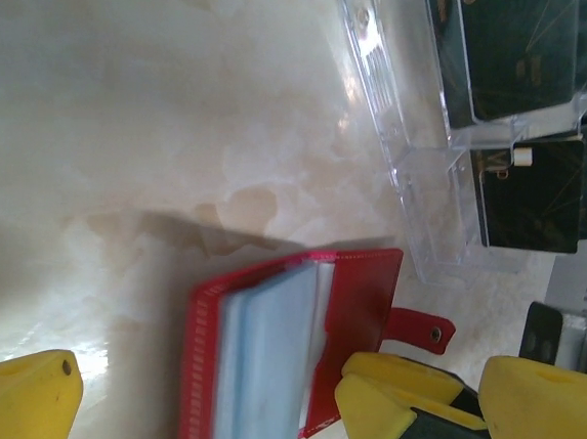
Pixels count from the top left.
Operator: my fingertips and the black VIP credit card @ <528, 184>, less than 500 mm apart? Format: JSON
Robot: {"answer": true}
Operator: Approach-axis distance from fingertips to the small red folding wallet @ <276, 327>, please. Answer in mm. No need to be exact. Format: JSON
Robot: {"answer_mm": 51}
